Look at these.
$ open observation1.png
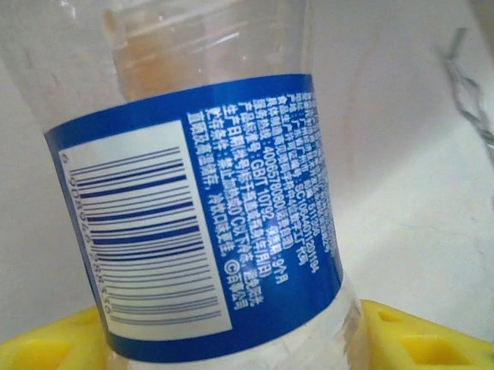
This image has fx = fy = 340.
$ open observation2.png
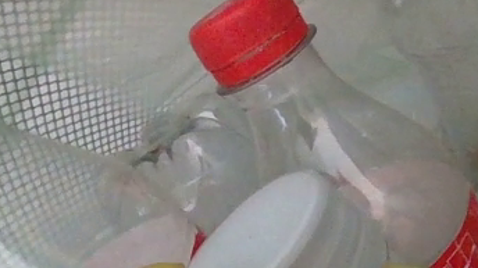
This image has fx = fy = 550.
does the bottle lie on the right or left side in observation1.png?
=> left
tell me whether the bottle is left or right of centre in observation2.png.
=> right
